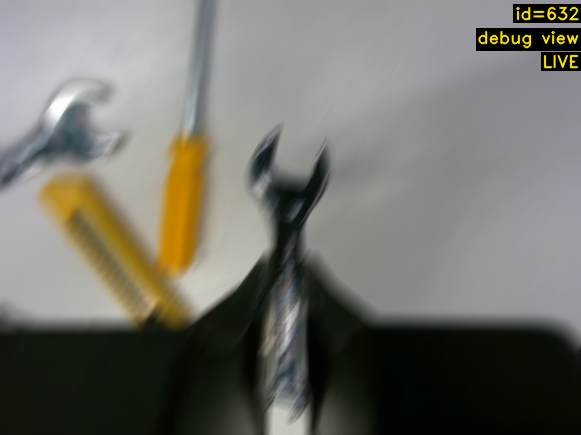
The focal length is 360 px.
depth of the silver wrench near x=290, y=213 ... 132 mm
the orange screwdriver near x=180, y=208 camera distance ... 175 mm
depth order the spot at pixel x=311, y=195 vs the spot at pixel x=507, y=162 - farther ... the spot at pixel x=507, y=162
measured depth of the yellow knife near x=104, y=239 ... 187 mm
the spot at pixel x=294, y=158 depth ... 181 mm
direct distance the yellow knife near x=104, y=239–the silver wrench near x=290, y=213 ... 112 mm
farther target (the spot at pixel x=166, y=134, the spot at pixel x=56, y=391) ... the spot at pixel x=166, y=134
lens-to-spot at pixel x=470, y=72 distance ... 171 mm
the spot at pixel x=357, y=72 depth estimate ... 169 mm
